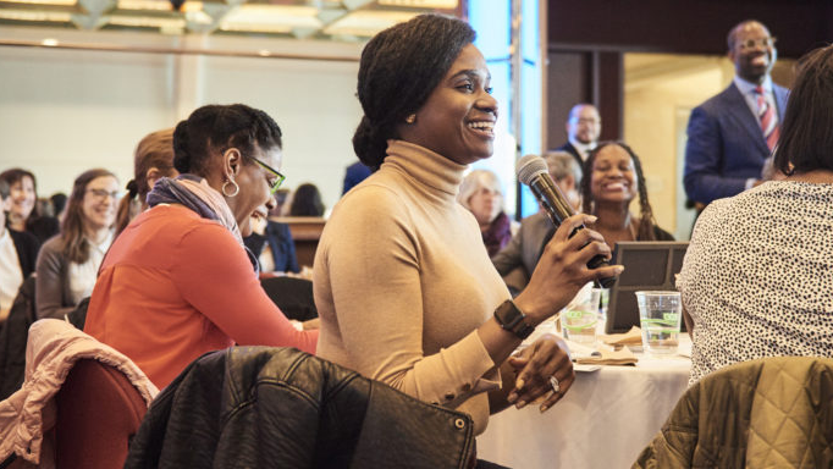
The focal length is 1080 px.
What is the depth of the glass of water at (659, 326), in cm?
255.3
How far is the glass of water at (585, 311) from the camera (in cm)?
276.2
